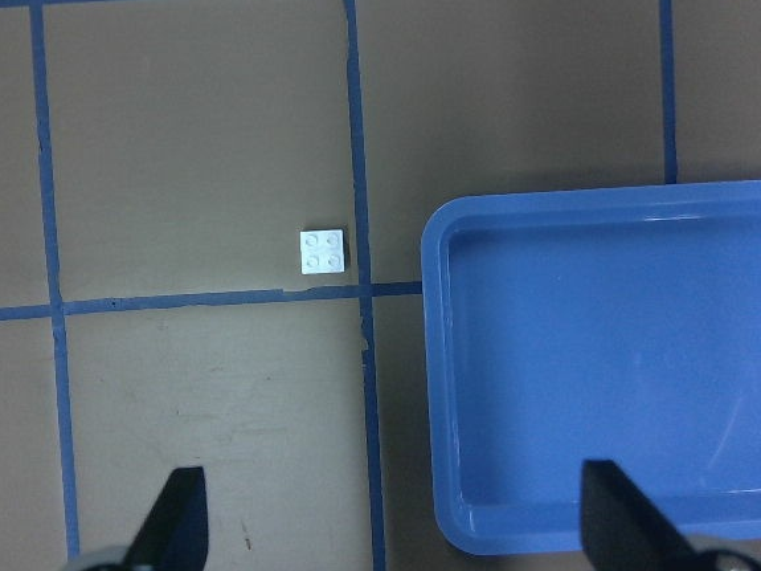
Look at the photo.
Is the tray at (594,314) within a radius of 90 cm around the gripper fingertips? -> Yes
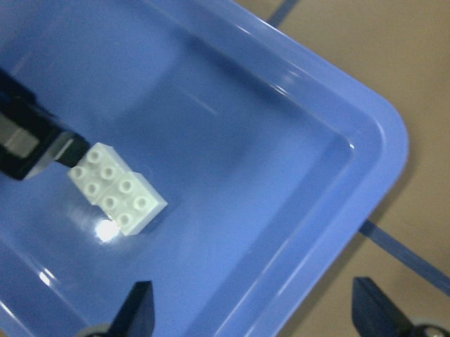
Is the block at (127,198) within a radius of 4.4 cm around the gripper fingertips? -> No
